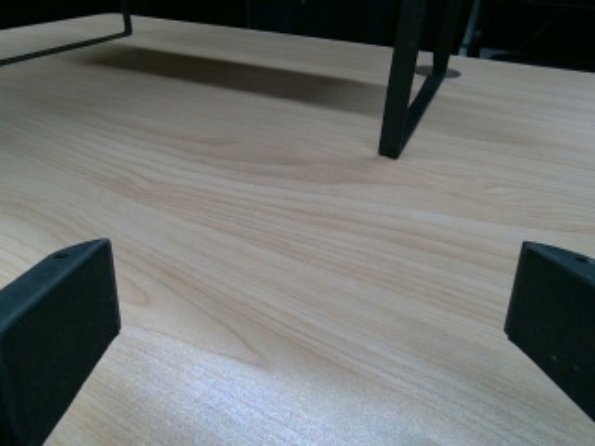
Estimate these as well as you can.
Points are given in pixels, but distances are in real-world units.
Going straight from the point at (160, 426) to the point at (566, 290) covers 133 mm.
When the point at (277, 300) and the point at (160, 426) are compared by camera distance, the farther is the point at (277, 300).
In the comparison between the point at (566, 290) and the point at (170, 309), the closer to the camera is the point at (566, 290).
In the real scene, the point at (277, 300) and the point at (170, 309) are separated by 51 mm, point to point.
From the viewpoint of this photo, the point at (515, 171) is 314 mm away.
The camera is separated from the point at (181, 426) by 143 mm.
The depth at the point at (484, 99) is 446 mm.
